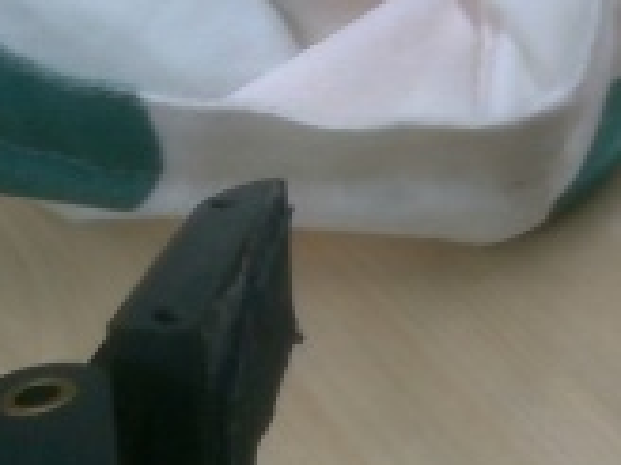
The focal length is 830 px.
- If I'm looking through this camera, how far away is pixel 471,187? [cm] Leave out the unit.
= 15.1
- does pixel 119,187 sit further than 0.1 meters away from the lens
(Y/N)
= Y
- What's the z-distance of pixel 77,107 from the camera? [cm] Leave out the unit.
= 14.6
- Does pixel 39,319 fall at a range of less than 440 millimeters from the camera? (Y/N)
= Y
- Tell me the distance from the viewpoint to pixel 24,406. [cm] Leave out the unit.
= 7.0
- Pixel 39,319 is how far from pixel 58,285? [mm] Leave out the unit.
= 10
